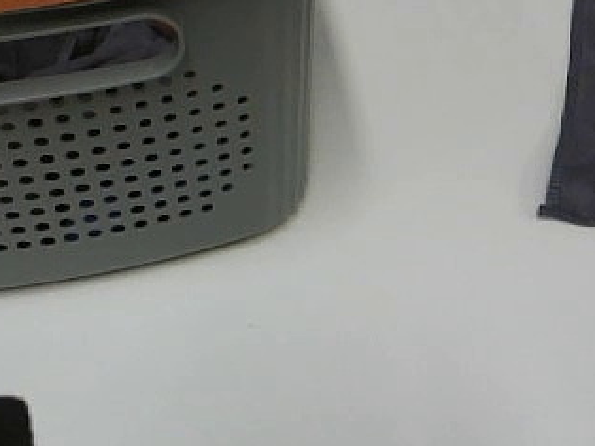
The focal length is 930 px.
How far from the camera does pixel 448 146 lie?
509 millimetres

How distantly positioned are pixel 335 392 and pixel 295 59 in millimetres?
145

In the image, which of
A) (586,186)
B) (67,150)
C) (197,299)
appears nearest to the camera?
(67,150)

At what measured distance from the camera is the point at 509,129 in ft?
1.698

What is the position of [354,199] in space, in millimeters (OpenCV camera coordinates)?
(30, -12, 484)

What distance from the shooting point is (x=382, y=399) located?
40.6cm

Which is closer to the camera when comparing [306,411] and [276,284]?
[306,411]

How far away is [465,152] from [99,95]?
0.732 feet

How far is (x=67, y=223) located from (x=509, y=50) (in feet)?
0.965

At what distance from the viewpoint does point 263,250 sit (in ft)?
1.515

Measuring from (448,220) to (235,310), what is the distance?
120 millimetres

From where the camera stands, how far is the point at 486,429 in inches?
15.54

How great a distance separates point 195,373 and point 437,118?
0.207 m

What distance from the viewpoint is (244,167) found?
422 millimetres

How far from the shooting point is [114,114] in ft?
1.211

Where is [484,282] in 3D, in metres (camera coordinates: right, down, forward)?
(0.090, 0.029, 0.447)

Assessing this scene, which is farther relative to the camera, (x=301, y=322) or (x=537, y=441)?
(x=301, y=322)

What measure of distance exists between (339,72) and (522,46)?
116 mm

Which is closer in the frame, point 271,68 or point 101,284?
point 271,68

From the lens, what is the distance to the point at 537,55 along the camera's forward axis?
0.559 meters

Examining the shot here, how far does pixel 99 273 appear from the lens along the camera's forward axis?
446mm

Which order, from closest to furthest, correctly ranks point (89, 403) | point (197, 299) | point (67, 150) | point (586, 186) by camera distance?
1. point (67, 150)
2. point (89, 403)
3. point (197, 299)
4. point (586, 186)

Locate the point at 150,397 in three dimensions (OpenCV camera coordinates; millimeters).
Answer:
(-64, 76, 409)
